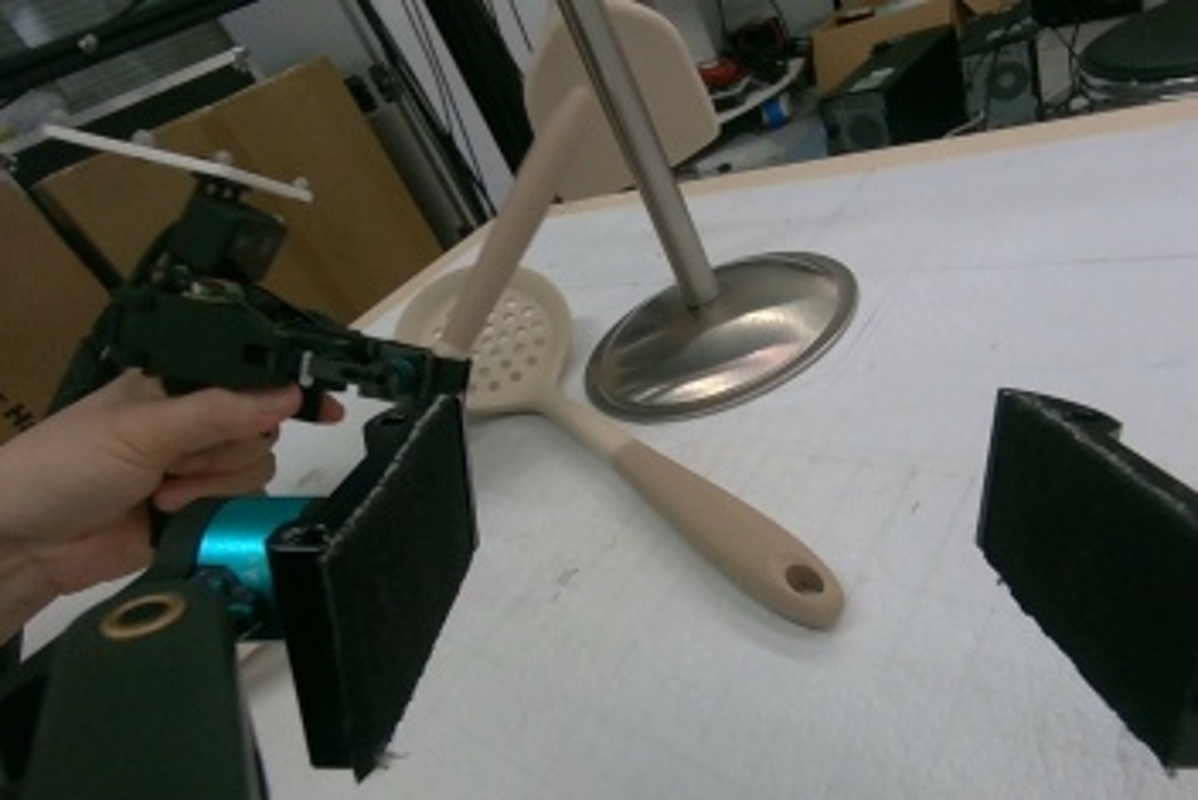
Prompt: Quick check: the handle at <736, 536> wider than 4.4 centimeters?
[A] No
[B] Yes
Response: [A] No

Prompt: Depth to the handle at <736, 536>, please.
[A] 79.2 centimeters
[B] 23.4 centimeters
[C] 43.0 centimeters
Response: [B] 23.4 centimeters

